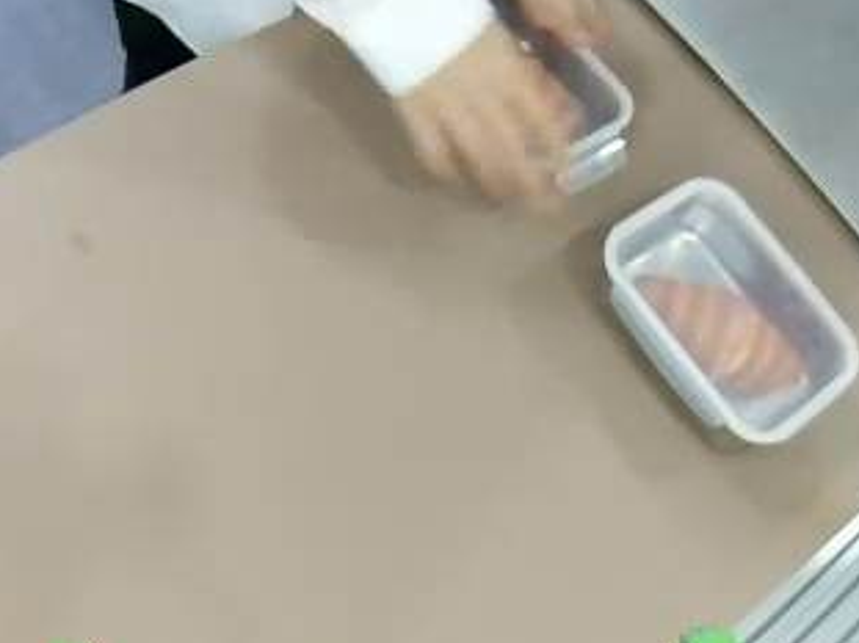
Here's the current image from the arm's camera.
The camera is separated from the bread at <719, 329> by 71.1 centimetres.
